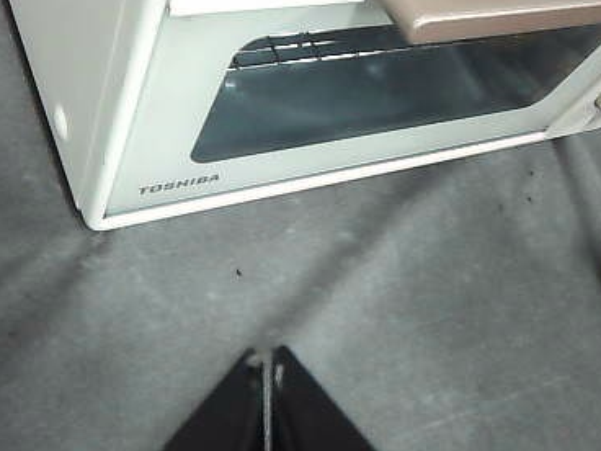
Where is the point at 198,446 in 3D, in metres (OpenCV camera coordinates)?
(-0.012, 0.026, 0.087)

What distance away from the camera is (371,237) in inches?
17.48

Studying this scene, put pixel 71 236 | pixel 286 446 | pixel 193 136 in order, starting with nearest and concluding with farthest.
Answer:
pixel 286 446, pixel 193 136, pixel 71 236

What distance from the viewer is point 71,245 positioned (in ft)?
1.22

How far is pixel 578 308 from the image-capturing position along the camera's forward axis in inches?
18.72

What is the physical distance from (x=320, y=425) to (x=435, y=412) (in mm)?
326

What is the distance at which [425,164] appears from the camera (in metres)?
0.49

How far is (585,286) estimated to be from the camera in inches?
19.13

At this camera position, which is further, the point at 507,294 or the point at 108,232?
the point at 507,294

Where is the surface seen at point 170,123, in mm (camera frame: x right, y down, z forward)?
(-52, -41, 293)

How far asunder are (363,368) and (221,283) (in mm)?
88

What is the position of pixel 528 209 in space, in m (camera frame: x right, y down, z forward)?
(0.151, -0.011, 0.502)

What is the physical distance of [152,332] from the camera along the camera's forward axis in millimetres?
367

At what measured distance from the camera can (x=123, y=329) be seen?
362 millimetres

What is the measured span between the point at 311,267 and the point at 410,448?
0.353 ft

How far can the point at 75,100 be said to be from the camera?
312 millimetres

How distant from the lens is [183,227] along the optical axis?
0.40 meters

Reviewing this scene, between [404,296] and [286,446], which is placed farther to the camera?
[404,296]

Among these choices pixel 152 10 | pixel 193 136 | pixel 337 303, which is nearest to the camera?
pixel 152 10

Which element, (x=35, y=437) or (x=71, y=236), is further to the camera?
(x=71, y=236)

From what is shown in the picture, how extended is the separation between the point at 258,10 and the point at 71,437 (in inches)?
8.08

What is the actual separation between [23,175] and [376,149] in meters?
0.19

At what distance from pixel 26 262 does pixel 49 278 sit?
14 mm
